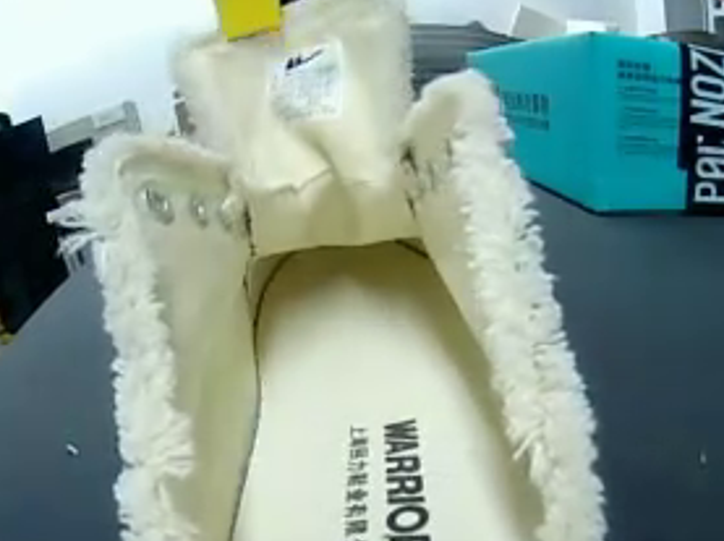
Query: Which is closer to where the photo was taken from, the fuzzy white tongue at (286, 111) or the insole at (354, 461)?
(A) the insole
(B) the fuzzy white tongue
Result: (A) the insole
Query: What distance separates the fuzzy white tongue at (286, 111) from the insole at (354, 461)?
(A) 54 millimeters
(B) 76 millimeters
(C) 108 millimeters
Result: (C) 108 millimeters
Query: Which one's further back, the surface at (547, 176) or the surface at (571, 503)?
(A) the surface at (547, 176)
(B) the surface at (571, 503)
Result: (A) the surface at (547, 176)
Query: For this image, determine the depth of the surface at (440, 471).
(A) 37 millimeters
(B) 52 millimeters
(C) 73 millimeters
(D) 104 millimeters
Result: (D) 104 millimeters
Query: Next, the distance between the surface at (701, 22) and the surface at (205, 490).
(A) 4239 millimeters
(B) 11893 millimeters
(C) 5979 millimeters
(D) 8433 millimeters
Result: (A) 4239 millimeters
